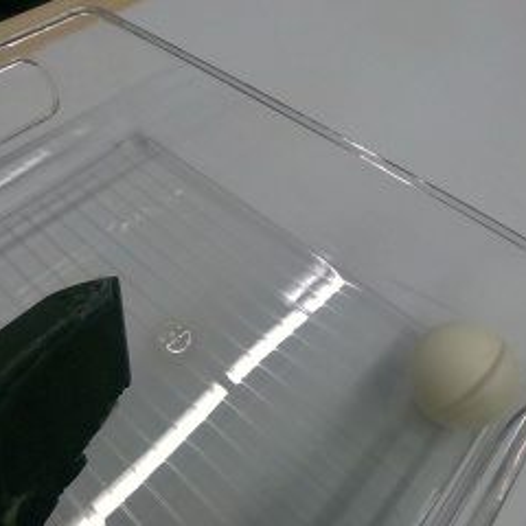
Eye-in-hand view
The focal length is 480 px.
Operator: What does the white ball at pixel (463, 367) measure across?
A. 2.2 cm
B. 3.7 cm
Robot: B
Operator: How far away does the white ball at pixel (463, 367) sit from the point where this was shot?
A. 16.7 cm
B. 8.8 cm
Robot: A
